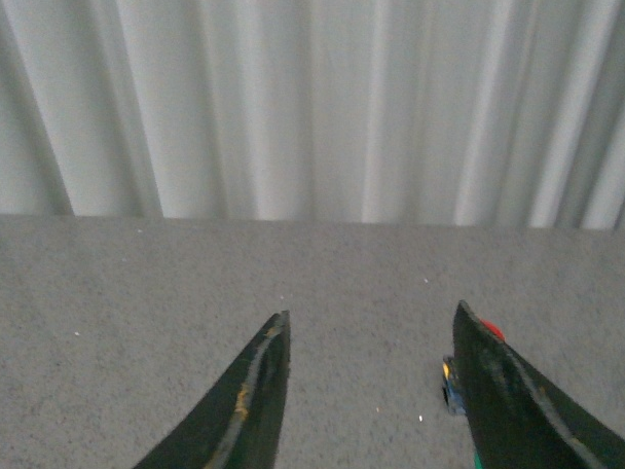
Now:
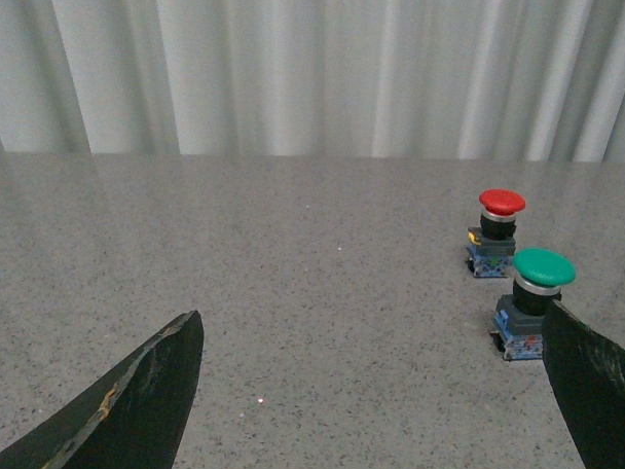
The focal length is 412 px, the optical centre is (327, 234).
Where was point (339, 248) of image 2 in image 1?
[309, 360]
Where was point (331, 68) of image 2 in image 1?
[317, 130]
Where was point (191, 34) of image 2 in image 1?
[169, 98]
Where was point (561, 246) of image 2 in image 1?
[558, 359]
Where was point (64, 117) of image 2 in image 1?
[47, 177]
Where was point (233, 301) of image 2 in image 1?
hidden
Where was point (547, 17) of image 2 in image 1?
[551, 76]
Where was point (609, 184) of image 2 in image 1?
[621, 258]
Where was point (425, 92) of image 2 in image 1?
[418, 153]
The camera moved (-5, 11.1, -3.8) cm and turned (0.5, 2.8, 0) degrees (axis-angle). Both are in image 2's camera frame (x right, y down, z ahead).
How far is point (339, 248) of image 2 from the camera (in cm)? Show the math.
In image 1: (309, 360)
Lens distortion: small
Corrected for the turn = (309, 360) rotated by (-0.5, -2.8, 0) degrees = (289, 364)
Shift in y = 364 - 248 = 116 px
Pixels from centre = 364 - 234 = 130 px
Depth = (focal length * move down - pixels from centre * move ahead) / shift = (412 * 11.1 - 130 * (-3.8)) / 116 = (4573.2 - (-494)) / 116 = 5067.2 / 116 = 43.7 cm
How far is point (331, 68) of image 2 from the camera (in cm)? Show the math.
In image 1: (317, 130)
Lens distortion: small
Corrected for the turn = (317, 130) rotated by (-0.5, -2.8, 0) degrees = (297, 134)
Shift in y = 134 - 68 = 66 px
Pixels from centre = 134 - 234 = -100 px
Depth = (focal length * move down - pixels from centre * move ahead) / shift = (412 * 11.1 - (-100) * (-3.8)) / 66 = (4573.2 - 380) / 66 = 4193.2 / 66 = 63.5 cm
